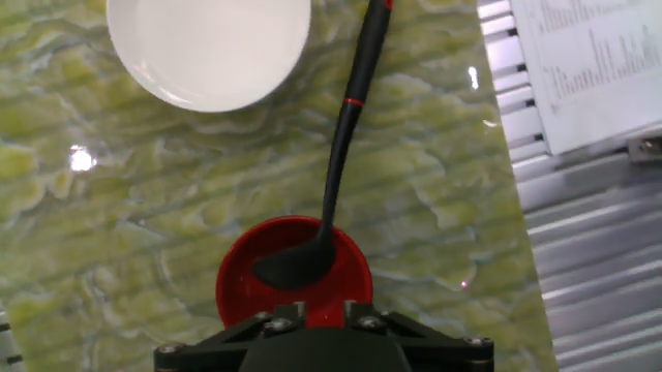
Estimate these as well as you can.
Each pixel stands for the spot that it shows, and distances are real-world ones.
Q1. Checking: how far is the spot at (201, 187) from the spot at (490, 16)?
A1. About 36.8 centimeters, straight-line.

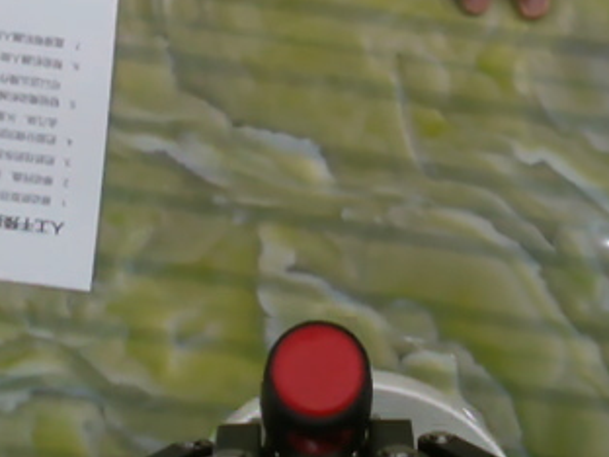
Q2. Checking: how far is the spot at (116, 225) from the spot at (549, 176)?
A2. About 24.7 centimeters, straight-line.

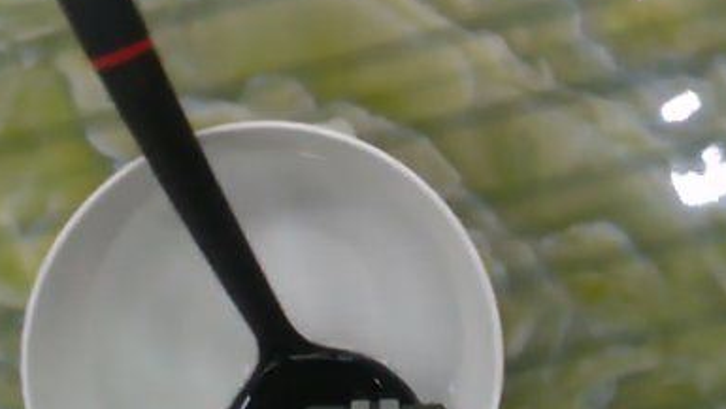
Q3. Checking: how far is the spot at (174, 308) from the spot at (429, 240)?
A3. About 12.1 centimeters, straight-line.

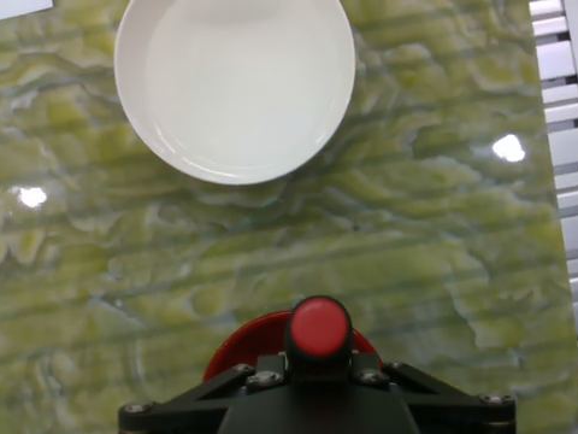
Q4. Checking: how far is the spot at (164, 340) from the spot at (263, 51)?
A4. About 27.9 centimeters, straight-line.

